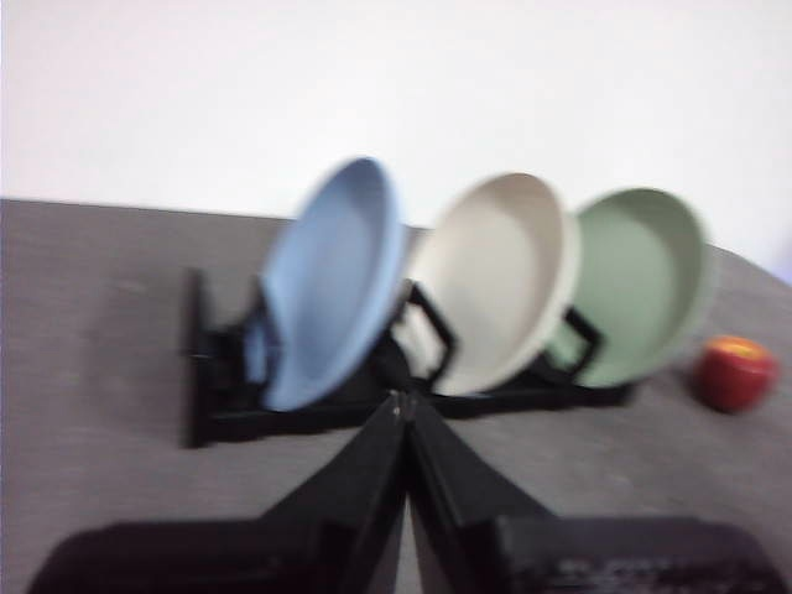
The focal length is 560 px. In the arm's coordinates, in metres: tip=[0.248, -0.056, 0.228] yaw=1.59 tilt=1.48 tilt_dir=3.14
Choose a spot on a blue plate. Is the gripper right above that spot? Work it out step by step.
Blue plate: pixel (331, 272)
Where the gripper would land: below the image
Offset right in the image ≈ -0.037 m
Offset up in the image ≈ 0.306 m
Image right, in the arm's axes = (cos(yaw), sin(yaw)) = (cos(1.59), sin(1.59)) = (-0.019, 1.000)
Image up, in the arm's axes = (-sin(yaw), cos(yaw)) = (-1.000, -0.019)
Move = offset right · image right + offset up · image up = -0.037 · (-0.019, 1.000) + 0.306 · (-1.000, -0.019) = (-0.305, -0.043) m
New position = tip + move = (0.248, -0.056) + (-0.305, -0.043) = (-0.057, -0.099) m
Distance to move = √((-0.305)² + (-0.043)²) = 0.308 m
Lined up (within 0.02 m)? 0.308 ≥ 0.02, so no
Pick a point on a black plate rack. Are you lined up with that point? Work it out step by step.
Black plate rack: pixel (224, 408)
Where the gripper would land: below the image
Offset right in the image ≈ -0.089 m
Offset up in the image ≈ 0.221 m
Image right, in the arm's axes = (cos(yaw), sin(yaw)) = (cos(1.59), sin(1.59)) = (-0.019, 1.000)
Image up, in the arm's axes = (-sin(yaw), cos(yaw)) = (-1.000, -0.019)
Move = offset right · image right + offset up · image up = -0.089 · (-0.019, 1.000) + 0.221 · (-1.000, -0.019) = (-0.219, -0.093) m
New position = tip + move = (0.248, -0.056) + (-0.219, -0.093) = (0.029, -0.149) m
Distance to move = √((-0.219)² + (-0.093)²) = 0.238 m
Lined up (within 0.02 m)? 0.238 ≥ 0.02, so no
